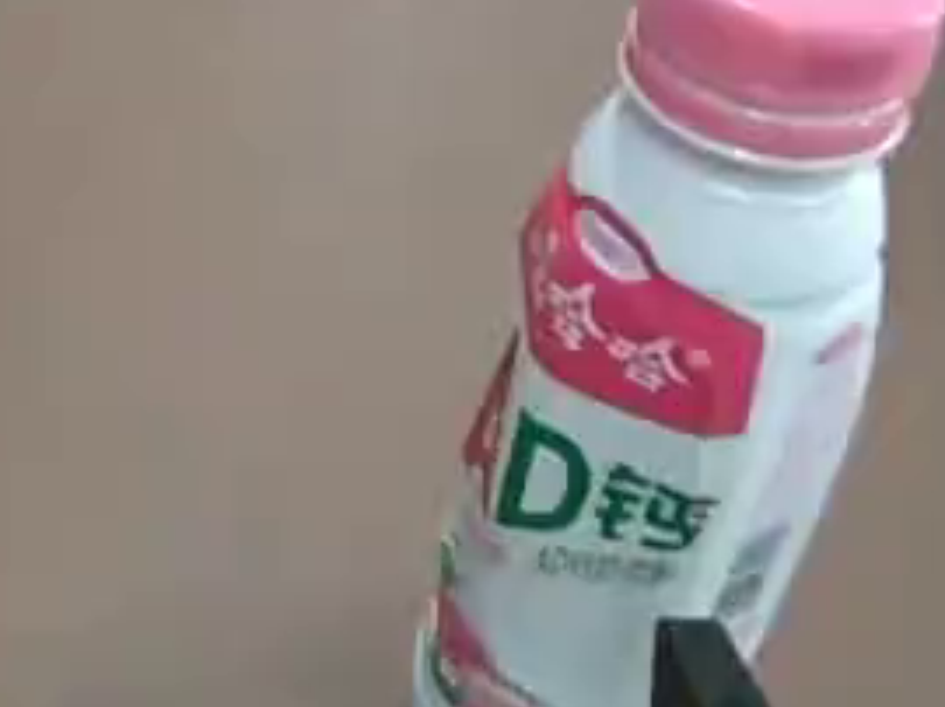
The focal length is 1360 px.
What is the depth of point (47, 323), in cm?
39.2
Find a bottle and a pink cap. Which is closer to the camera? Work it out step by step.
Bottle: at (673, 400), depth: about 20.2 cm
Pink cap: at (789, 8), depth: about 17.2 cm
Depths: 17.2 < 20.2
Answer: pink cap
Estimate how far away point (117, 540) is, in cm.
33.9
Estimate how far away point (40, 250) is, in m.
0.414
